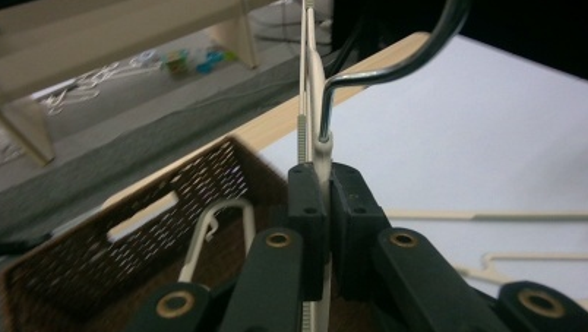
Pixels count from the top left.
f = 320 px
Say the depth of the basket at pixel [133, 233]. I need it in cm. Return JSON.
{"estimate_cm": 34.9}
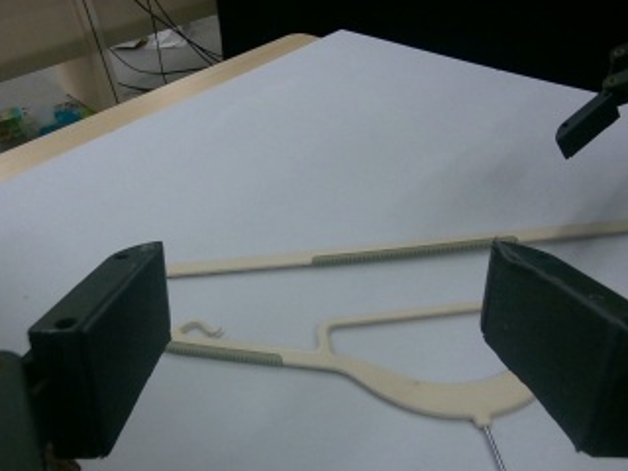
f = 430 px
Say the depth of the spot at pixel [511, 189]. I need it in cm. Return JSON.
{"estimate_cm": 36.7}
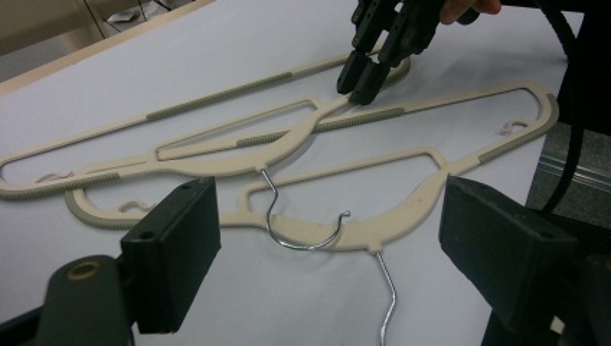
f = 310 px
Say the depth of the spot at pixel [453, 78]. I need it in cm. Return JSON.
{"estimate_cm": 31.8}
